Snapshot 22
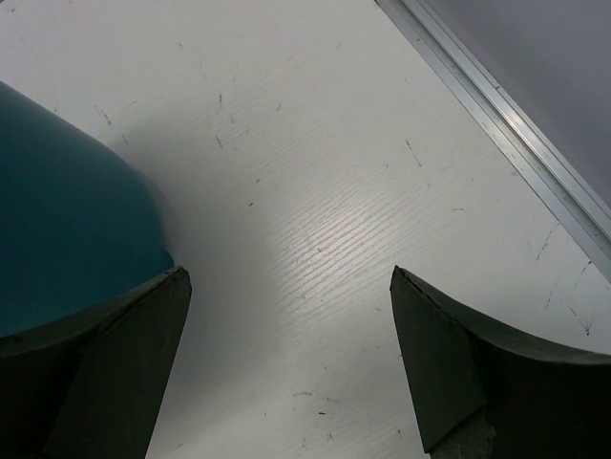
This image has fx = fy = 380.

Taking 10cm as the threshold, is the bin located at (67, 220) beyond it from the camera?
Yes.
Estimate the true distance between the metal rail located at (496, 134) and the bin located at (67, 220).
30.6cm.
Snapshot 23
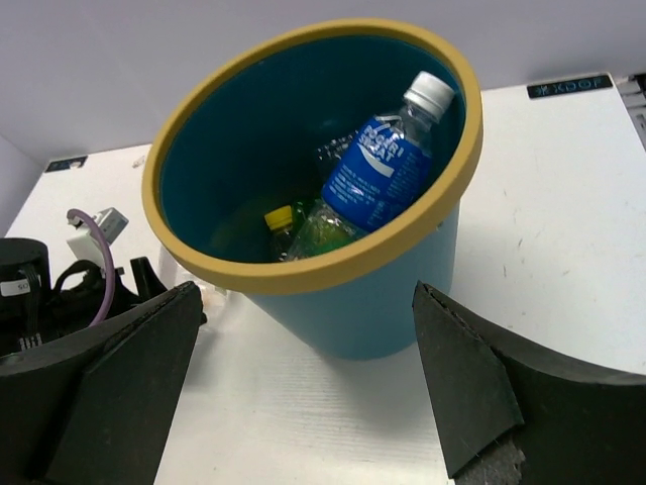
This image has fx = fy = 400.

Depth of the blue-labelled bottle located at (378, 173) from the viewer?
27.4cm.
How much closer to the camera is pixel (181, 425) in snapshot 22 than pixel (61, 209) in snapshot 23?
47.0cm.
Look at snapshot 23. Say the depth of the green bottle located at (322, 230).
30.2cm.
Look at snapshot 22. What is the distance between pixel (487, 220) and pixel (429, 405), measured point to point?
21.2cm.
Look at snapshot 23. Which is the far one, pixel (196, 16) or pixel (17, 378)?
Pixel (196, 16).
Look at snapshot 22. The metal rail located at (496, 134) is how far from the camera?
29.4cm.
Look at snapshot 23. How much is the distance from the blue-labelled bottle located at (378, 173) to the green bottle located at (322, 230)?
6.1cm.
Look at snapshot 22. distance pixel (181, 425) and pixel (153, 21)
39.3cm.
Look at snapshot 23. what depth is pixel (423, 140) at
27.6cm.
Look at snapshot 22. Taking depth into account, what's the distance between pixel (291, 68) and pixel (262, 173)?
10.2cm.
